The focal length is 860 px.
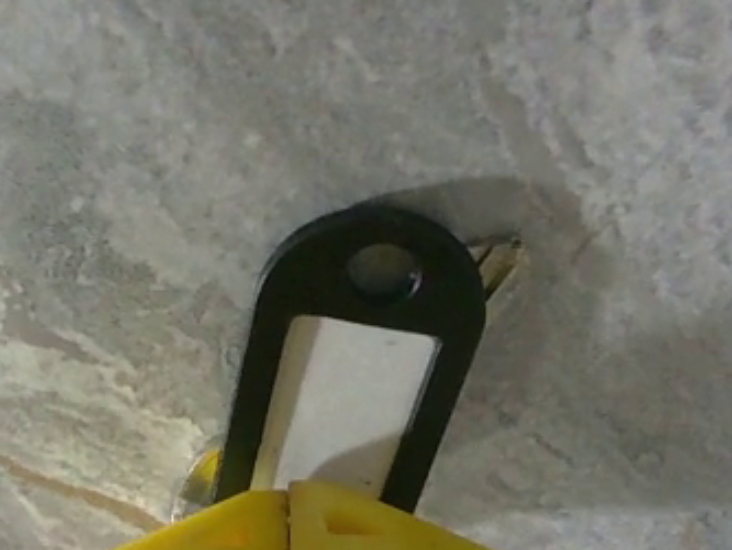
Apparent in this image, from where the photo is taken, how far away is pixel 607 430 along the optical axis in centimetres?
9.8

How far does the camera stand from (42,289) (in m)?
0.08

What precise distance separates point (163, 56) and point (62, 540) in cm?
6.2

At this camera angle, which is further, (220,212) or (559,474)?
(559,474)

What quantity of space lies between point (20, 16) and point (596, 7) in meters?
0.05

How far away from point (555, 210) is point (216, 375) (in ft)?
0.12

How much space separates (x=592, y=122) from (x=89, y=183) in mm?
45

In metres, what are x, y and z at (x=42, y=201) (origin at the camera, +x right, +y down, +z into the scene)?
(-0.030, -0.007, 0.076)

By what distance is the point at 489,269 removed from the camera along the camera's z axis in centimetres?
8.4

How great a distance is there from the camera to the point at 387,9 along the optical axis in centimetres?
6.9

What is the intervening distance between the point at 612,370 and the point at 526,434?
1.2cm

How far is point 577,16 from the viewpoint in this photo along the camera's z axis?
71 mm

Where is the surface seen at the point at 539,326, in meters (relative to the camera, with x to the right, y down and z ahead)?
(0.017, 0.005, 0.089)

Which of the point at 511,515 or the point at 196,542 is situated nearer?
the point at 196,542

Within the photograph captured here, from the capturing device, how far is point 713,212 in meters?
0.08

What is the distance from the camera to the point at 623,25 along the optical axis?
0.07 m

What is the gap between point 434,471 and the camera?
100 millimetres

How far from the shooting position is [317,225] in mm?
79

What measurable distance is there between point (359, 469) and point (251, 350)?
0.062 ft

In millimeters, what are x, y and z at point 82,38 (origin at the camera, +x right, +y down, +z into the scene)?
(-23, -19, 68)
